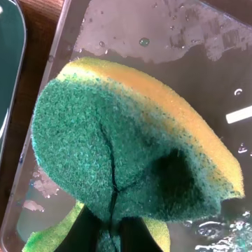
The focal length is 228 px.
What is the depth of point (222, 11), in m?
0.152
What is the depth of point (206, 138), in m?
0.074
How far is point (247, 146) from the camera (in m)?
0.205
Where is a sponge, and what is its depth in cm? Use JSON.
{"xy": [124, 154], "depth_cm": 7.3}
